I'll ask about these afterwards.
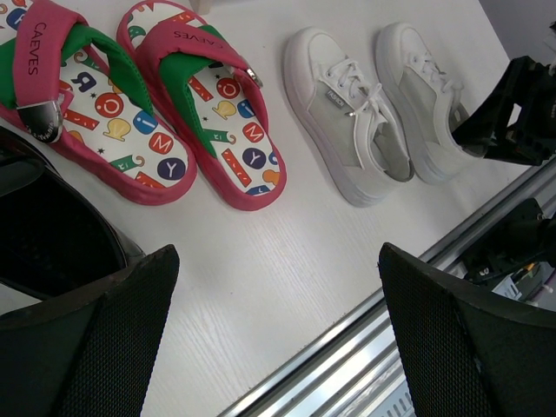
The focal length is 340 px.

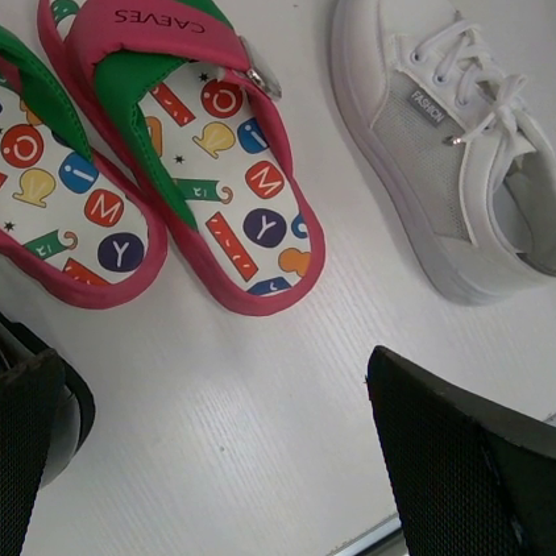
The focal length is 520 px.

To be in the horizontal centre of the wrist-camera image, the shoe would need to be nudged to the right.
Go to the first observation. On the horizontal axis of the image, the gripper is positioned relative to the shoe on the right.
